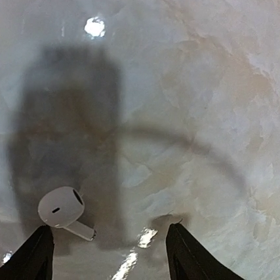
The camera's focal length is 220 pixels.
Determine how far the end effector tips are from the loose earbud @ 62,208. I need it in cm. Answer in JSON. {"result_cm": 2.7}
